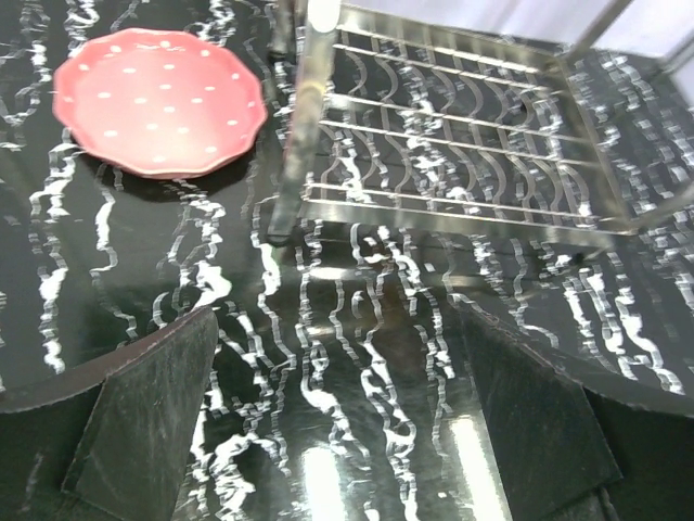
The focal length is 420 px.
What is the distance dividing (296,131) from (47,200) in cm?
24.5

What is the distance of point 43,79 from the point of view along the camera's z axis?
16.63 inches

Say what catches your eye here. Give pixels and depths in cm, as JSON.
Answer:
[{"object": "flat plate", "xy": [157, 102], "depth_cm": 43.5}]

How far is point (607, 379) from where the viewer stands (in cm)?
8.5

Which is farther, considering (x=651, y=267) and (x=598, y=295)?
(x=651, y=267)

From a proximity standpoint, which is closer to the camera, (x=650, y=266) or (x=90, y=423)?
(x=90, y=423)

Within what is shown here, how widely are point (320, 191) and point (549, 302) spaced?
28.6 cm

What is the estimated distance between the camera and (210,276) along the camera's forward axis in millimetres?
382

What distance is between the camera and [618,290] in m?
0.516

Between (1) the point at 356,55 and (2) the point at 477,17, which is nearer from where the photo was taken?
(1) the point at 356,55

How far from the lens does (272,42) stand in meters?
0.514

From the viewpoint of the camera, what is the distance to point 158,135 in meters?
0.419

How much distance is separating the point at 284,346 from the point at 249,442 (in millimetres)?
82

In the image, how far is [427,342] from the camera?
1.357 feet

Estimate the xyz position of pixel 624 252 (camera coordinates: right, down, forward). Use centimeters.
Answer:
(36.1, -1.6, 54.9)

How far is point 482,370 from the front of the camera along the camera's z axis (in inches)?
5.16

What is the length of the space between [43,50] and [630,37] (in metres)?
0.921

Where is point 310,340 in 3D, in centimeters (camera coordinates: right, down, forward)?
(-3.4, 6.8, 38.2)
